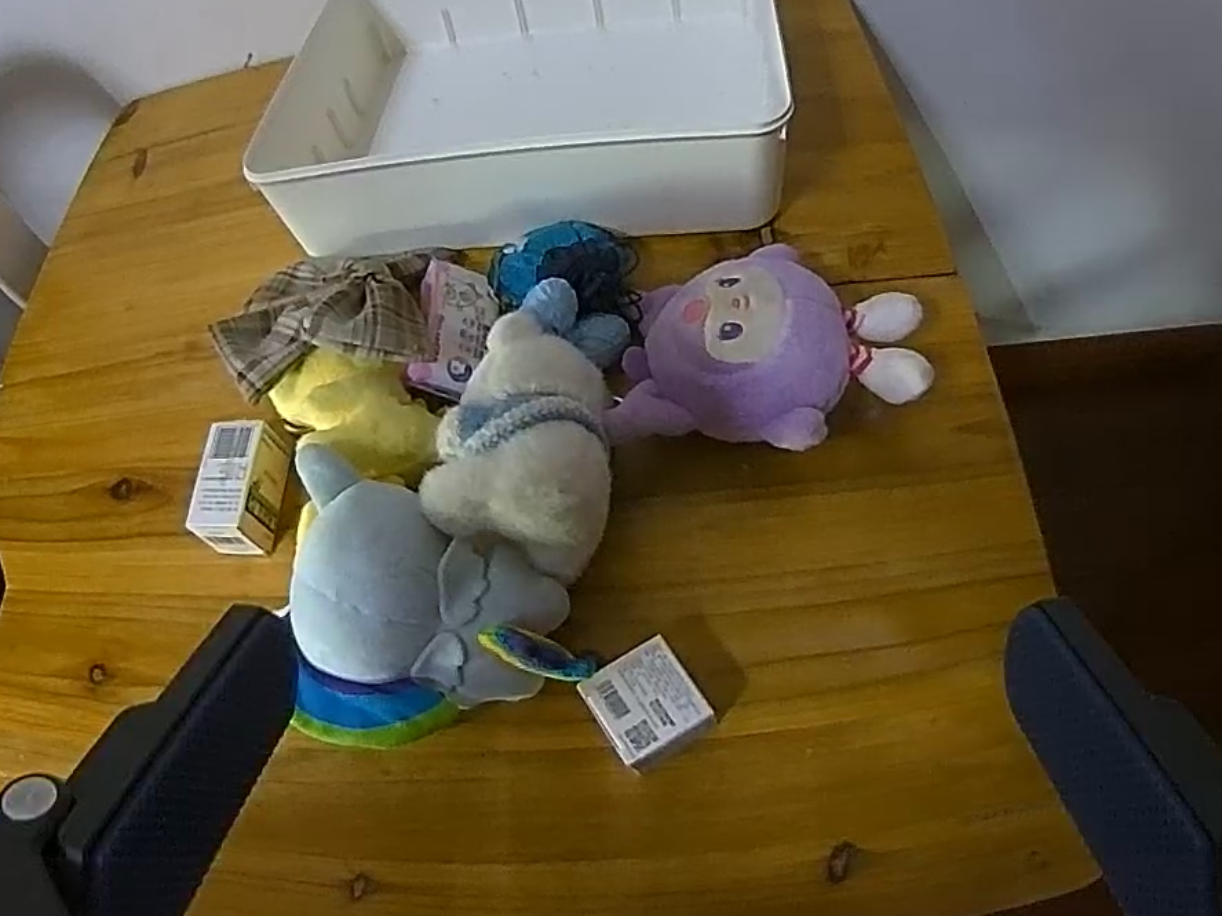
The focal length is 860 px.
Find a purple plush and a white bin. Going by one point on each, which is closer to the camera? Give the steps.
Purple plush: pixel (744, 351), depth: about 36.4 cm
White bin: pixel (460, 97), depth: about 57.0 cm
Comparison: 36.4 < 57.0
Closer: purple plush
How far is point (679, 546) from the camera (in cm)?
36.2
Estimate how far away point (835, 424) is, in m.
0.388
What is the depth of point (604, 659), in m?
0.335
